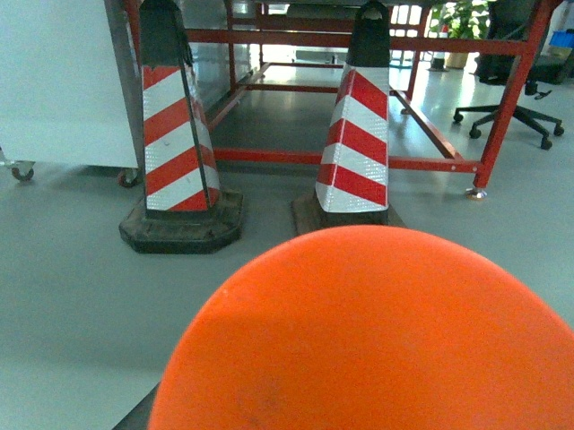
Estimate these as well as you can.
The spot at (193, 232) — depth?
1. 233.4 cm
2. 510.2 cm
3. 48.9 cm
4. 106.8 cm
4.
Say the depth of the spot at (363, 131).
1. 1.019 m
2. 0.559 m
1.
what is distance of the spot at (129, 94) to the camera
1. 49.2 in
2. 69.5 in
1.
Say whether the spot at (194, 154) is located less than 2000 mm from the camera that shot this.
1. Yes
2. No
1.
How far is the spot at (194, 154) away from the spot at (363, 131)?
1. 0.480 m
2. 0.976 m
1.
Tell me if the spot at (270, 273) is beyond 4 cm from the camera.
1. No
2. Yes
2.
